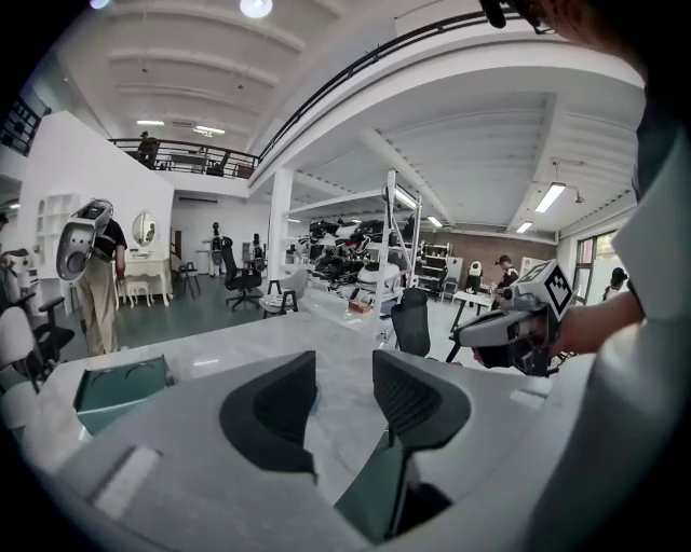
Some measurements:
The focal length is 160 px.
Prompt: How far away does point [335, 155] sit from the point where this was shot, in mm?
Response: Point [335, 155] sits about 2490 mm away.

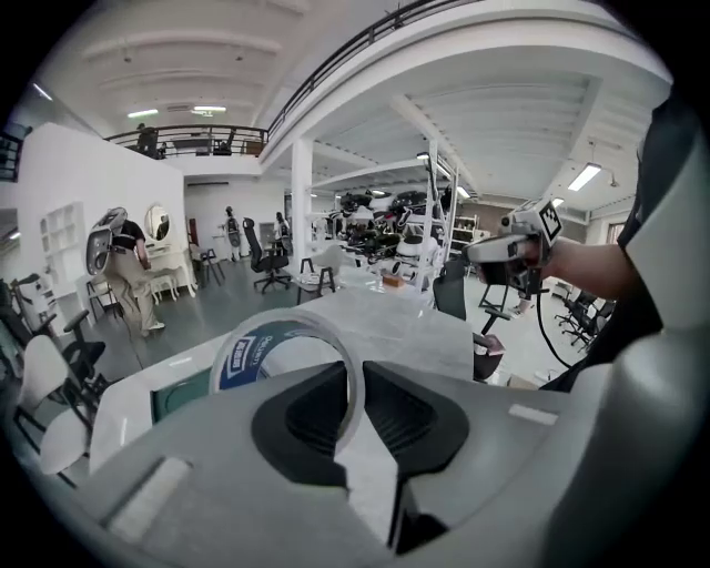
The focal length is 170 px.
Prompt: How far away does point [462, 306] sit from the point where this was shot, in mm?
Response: Point [462, 306] sits about 1501 mm away.

